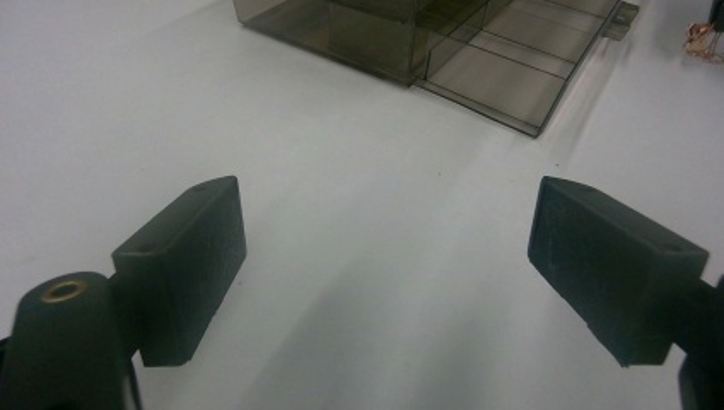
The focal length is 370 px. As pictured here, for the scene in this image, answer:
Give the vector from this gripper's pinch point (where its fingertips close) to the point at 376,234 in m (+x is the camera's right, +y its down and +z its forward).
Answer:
(-0.004, 0.009, 0.032)

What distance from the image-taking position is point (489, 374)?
0.110m

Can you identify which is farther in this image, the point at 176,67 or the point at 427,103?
the point at 176,67

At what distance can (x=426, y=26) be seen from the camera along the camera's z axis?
0.184 metres

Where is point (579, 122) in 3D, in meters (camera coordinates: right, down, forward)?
(0.110, -0.042, 0.187)

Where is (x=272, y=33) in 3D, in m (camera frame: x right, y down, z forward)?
(-0.058, -0.111, 0.237)

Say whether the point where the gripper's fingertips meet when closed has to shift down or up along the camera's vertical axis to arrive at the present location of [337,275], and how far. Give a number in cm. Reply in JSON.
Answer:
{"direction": "down", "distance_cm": 2.3}

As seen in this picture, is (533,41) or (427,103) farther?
(533,41)

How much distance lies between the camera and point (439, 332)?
11.9 cm

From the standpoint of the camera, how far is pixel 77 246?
140mm

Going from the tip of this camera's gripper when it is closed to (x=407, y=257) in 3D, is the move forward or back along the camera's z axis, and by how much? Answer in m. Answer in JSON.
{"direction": "forward", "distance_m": 0.025}

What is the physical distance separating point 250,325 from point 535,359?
0.296 feet

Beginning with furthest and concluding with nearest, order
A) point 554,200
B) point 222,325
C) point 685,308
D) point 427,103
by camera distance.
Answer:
1. point 427,103
2. point 222,325
3. point 554,200
4. point 685,308

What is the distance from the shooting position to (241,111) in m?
0.193

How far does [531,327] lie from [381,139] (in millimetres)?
103

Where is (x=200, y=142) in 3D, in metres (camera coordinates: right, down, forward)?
(-0.078, -0.030, 0.178)

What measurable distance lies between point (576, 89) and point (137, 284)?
0.226m

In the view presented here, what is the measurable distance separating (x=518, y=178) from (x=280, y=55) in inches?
6.25

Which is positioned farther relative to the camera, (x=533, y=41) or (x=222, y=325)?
(x=533, y=41)

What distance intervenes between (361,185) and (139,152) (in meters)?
0.106

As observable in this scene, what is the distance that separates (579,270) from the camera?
0.074 metres

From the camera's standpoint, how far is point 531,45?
0.775ft

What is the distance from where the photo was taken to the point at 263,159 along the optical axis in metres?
0.170

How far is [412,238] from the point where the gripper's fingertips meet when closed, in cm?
3.3

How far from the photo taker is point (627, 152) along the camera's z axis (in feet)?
0.565

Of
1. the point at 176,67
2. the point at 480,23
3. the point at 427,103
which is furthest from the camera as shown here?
the point at 480,23

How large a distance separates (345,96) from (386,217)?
8.5cm
